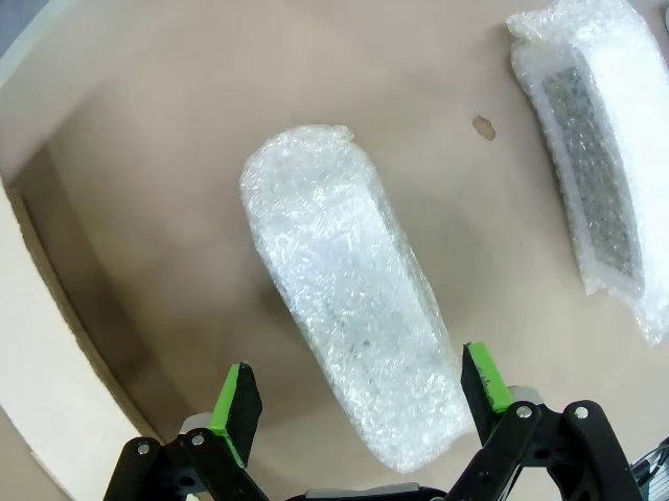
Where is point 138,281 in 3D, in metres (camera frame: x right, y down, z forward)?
(-0.136, 0.018, 0.242)

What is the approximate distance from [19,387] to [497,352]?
0.289 meters

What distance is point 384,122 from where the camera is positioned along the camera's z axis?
20.1cm

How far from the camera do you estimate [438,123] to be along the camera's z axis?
0.198 metres

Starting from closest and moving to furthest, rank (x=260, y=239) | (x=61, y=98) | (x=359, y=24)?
(x=260, y=239)
(x=359, y=24)
(x=61, y=98)

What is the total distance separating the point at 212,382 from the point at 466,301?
0.606ft

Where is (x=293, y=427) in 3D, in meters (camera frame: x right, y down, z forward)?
(-0.029, 0.127, 0.258)

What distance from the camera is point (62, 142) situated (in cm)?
22.2

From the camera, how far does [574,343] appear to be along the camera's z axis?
22.2 cm

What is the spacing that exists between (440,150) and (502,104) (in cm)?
4.7

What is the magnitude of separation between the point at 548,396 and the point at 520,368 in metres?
0.040

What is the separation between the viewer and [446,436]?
6.30 inches

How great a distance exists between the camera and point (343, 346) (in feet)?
0.499

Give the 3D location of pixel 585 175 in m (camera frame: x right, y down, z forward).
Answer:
(0.130, -0.041, 0.162)

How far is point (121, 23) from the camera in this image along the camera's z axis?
19.6 centimetres

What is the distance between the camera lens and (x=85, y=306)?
253 millimetres

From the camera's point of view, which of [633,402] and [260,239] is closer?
[260,239]

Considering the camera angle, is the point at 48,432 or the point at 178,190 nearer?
the point at 48,432

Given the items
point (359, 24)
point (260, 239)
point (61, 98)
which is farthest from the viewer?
point (61, 98)

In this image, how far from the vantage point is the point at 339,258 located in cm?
14.3

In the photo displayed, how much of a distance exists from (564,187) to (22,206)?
0.396m

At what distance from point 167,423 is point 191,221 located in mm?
174

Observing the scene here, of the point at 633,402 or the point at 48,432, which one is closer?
the point at 48,432
